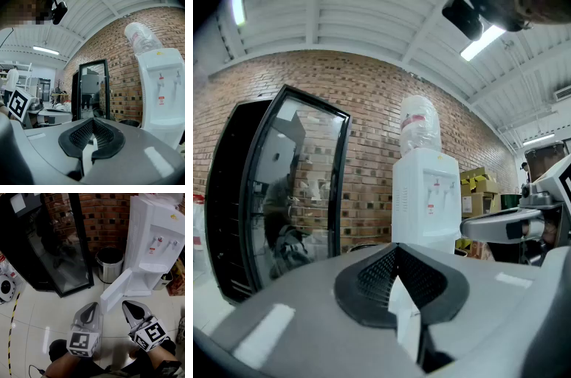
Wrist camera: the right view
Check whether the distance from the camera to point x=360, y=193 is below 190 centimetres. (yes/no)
Yes

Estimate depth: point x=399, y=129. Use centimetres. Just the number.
94

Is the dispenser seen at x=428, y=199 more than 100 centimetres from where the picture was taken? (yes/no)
No

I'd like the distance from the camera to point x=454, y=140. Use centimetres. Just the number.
120

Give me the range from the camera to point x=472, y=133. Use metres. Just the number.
1.45

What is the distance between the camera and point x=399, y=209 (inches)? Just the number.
23

